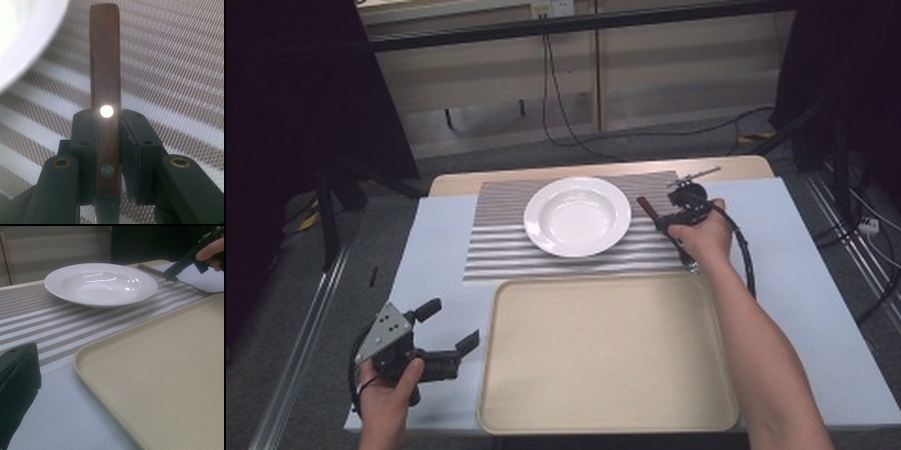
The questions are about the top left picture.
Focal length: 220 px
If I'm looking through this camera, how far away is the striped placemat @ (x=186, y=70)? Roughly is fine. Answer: approx. 15 centimeters
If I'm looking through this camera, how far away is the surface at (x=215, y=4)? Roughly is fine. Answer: approx. 18 centimeters
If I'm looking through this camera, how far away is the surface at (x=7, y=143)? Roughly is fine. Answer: approx. 13 centimeters
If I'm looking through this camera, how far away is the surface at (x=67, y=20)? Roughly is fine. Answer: approx. 18 centimeters
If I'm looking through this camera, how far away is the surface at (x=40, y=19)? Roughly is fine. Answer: approx. 13 centimeters
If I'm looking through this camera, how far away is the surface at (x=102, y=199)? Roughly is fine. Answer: approx. 8 centimeters
